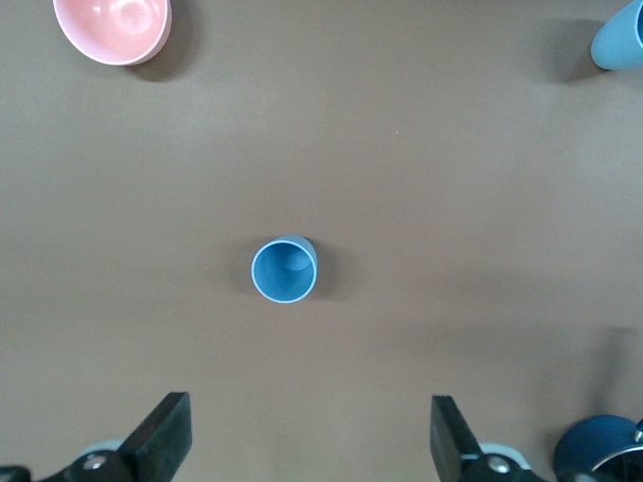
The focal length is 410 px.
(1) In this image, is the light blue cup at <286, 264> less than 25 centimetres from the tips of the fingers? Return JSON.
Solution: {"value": false}
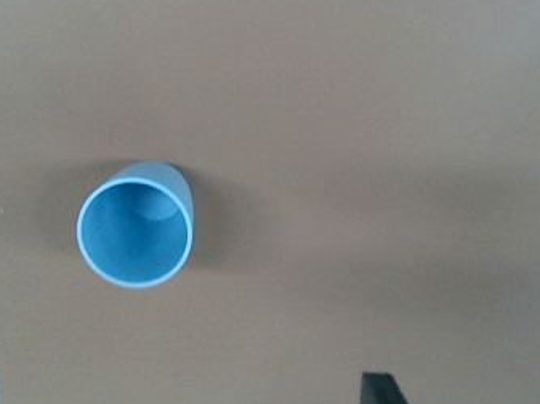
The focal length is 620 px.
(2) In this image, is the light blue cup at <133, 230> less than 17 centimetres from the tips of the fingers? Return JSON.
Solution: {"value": false}
